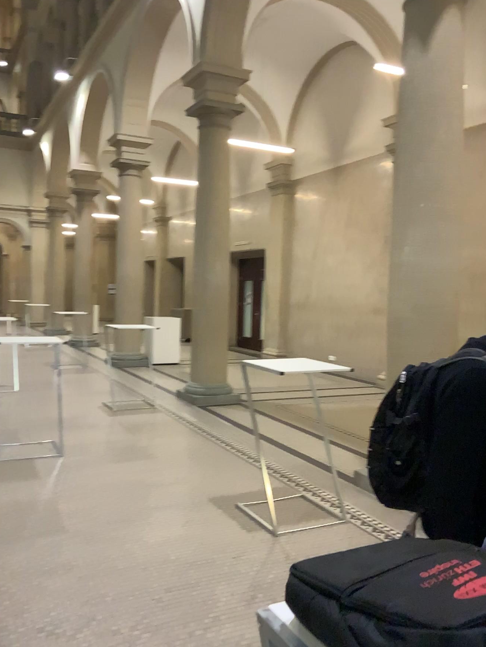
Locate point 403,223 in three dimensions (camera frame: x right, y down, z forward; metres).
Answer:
(1.24, -0.77, 4.57)

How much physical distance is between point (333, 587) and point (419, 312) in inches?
156

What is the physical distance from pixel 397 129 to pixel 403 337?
1.63 meters

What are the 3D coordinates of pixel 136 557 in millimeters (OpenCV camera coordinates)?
(-631, 1385, 3549)

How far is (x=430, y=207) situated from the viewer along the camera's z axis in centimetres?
453

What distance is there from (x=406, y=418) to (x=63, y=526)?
116 inches

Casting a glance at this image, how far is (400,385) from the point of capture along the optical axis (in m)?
1.79

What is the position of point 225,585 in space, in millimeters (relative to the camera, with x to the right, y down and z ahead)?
(-96, 1423, 3262)

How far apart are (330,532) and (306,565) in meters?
3.23

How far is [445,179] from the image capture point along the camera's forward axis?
4.54 metres

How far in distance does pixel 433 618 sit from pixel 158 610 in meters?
2.62

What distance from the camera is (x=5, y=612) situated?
2925 mm

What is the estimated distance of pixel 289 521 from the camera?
4.15 meters

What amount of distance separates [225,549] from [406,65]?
3783 millimetres

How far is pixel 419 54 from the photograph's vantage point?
178 inches

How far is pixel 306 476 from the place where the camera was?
188 inches

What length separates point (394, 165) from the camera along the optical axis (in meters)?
4.62

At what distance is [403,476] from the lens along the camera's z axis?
173 centimetres
